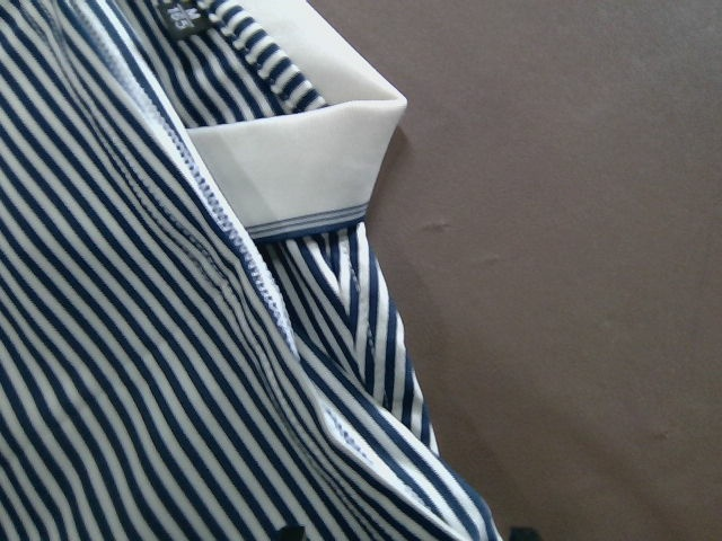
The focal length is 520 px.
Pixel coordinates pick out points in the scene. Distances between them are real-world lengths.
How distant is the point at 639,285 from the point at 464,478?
0.262ft

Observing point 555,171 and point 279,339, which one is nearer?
point 279,339

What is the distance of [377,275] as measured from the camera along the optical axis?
16.0 centimetres

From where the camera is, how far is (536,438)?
15.6cm

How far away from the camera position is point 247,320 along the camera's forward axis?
0.154 m

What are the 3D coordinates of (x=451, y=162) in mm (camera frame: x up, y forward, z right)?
(35, 172, 29)

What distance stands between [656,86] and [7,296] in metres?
0.222

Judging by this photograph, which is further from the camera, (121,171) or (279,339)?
(121,171)

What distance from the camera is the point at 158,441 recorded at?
157mm

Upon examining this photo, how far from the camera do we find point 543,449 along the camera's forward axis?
0.156 metres

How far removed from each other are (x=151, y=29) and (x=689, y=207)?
18.5cm

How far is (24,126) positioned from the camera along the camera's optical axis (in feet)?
0.568

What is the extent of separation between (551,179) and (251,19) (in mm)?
111

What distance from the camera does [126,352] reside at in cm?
16.4

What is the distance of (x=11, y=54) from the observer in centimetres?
17.8

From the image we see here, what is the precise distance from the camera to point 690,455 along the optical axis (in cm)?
15.3

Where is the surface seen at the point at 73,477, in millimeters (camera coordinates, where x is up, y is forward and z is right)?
(-64, 159, -88)

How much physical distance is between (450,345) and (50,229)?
0.132 m

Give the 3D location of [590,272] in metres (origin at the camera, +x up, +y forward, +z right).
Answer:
(-0.001, 0.163, 0.071)
